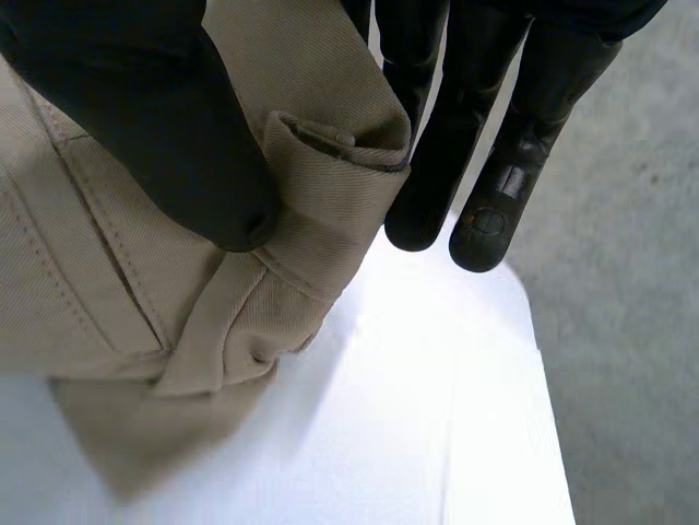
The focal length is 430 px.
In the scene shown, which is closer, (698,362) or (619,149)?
(619,149)

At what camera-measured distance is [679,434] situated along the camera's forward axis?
679 millimetres

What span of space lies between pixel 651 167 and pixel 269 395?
22.07 inches

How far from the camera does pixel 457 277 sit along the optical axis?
0.47 m

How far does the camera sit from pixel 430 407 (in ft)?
0.94

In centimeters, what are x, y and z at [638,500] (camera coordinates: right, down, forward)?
(51.9, 42.8, 75.6)

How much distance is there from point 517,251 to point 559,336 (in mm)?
159

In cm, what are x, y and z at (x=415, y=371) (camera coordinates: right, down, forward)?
(4.9, 7.8, 30.0)

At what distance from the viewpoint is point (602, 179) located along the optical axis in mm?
554

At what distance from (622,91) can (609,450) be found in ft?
1.91

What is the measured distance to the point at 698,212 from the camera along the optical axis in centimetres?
54.1

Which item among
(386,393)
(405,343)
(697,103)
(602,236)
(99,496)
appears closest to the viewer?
(99,496)

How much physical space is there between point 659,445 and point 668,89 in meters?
0.56

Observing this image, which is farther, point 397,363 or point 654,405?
point 654,405

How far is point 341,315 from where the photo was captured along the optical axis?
28.3cm

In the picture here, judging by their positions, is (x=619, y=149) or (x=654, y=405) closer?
(x=619, y=149)

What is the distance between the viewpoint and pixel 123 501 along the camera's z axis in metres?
0.15

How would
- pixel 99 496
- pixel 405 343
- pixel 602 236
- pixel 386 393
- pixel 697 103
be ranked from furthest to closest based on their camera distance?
pixel 602 236, pixel 697 103, pixel 405 343, pixel 386 393, pixel 99 496

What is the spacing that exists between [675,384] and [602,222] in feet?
0.96

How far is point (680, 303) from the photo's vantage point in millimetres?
593

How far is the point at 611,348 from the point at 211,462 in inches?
26.08

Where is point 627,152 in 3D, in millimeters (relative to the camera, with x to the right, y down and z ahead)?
(353, -133, 533)

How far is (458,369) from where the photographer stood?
34.1 cm
